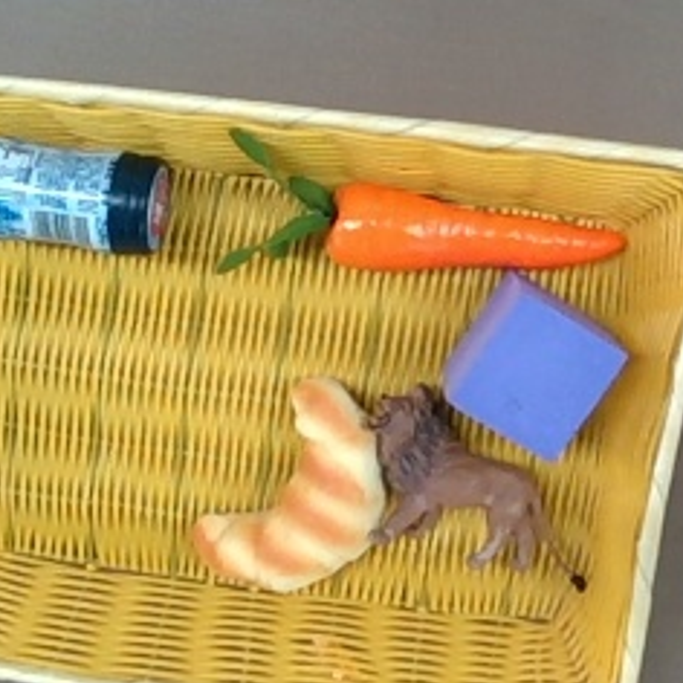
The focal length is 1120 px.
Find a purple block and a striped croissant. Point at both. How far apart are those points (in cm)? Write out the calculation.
Purple block: pixel (536, 366), depth ≈ 51.3 cm
Striped croissant: pixel (290, 545), depth ≈ 55.9 cm
Difference in the image plane ≈ 15.0 cm
Depth difference = 55.9 - 51.3 = 4.6 cm
Total distance = √(difference in the image plane² + depth difference²) = √(15.0² + 4.6²) = 15.7 cm
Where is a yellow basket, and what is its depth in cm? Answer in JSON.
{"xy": [59, 406], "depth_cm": 57.8}
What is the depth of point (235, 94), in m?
0.551
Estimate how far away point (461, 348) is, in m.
0.548
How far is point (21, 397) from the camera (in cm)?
57.8
